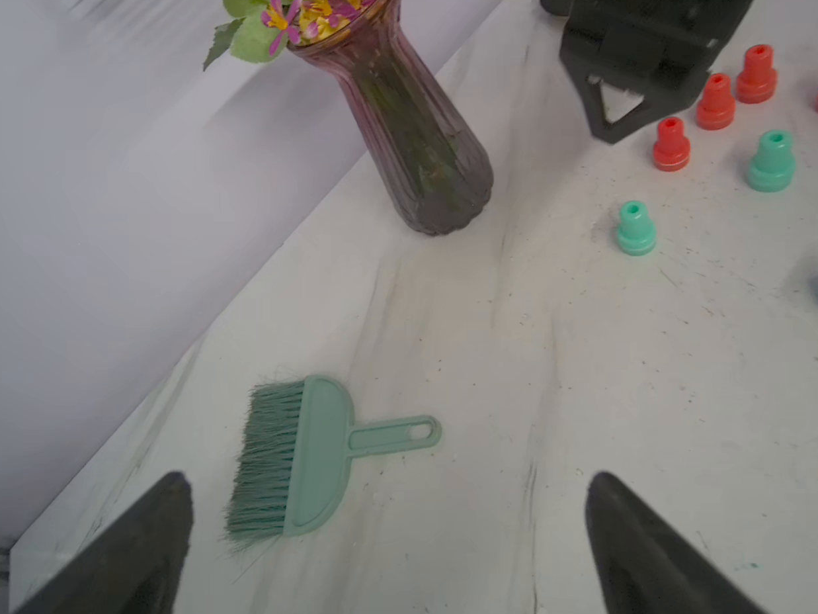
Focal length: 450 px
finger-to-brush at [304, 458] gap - 12.3 inches
